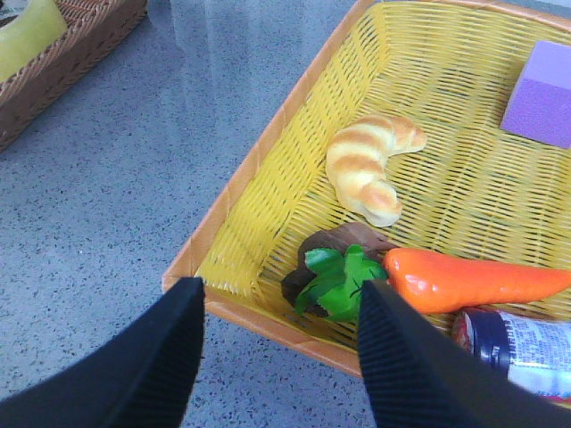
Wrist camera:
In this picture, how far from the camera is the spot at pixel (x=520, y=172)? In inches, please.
15.0

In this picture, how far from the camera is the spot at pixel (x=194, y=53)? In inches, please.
18.9

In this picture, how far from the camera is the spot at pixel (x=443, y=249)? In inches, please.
13.0

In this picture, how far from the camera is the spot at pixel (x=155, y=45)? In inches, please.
19.1

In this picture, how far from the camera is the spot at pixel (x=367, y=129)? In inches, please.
13.9

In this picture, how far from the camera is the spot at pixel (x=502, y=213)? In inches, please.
13.9

